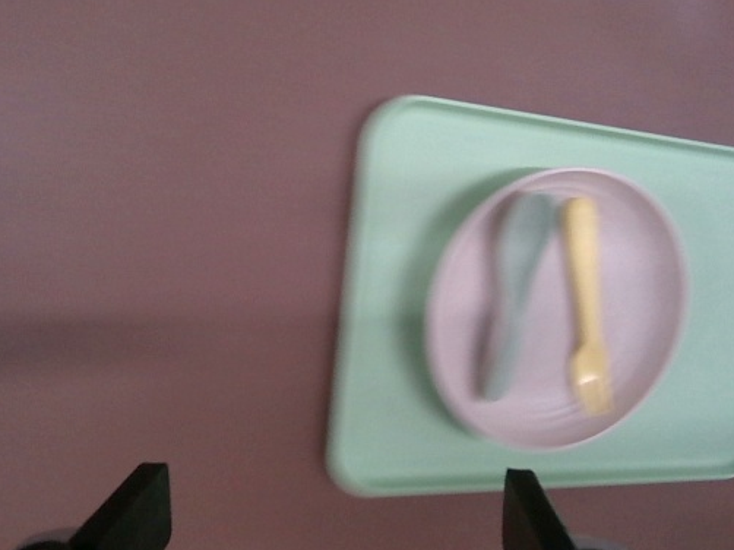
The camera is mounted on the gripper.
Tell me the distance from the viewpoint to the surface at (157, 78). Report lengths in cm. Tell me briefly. In this image, the depth of the surface at (157, 78) is roughly 31.7 cm.
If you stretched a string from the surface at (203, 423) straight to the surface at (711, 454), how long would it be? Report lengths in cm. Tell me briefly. The distance separating the surface at (203, 423) and the surface at (711, 454) is roughly 41.2 cm.
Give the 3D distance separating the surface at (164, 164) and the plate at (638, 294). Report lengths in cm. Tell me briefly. The estimated distance from the plate at (638, 294) to the surface at (164, 164) is 33.3 cm.
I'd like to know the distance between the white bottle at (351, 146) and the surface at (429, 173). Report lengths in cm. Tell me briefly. I can't answer that: there isn't a white bottle in the photo.
